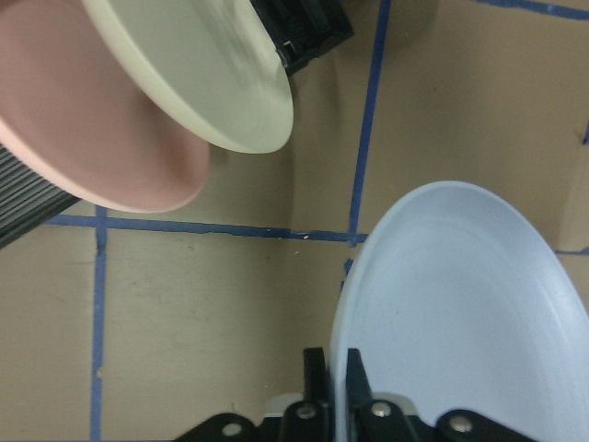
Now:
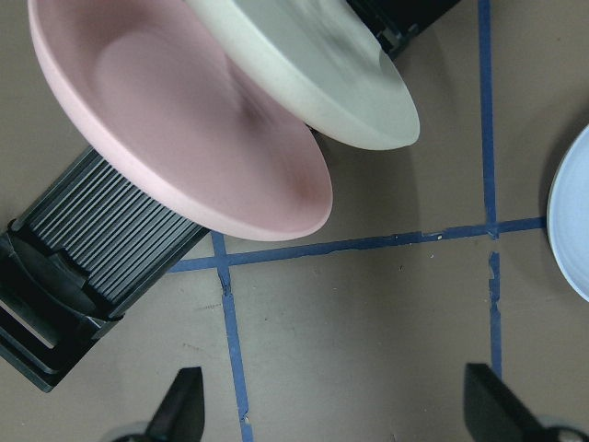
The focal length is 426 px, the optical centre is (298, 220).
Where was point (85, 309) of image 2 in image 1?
out of view
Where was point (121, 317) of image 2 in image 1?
out of view
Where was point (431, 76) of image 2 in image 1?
[323, 95]
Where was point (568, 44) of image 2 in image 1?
[442, 95]
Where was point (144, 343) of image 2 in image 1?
[8, 285]
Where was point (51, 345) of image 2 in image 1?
out of view
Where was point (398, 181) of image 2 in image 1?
[279, 181]
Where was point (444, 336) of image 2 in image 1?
[295, 324]
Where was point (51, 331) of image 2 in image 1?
out of view
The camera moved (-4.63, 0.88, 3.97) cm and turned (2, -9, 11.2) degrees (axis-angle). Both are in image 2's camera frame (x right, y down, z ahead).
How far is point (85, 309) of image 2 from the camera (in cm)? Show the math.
Same point in image 1: out of view, so can't triangulate
Estimated depth: about 34.1 cm
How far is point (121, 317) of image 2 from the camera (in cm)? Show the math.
Same point in image 1: out of view, so can't triangulate
Estimated depth: about 35.6 cm
